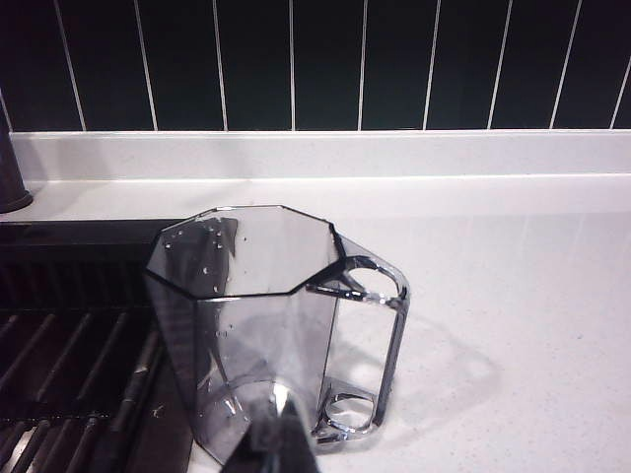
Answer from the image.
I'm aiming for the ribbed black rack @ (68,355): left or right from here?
Left.
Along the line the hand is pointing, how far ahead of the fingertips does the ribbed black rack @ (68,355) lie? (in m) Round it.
0.19 m.
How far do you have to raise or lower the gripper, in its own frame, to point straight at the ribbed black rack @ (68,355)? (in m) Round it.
0.19 m down.
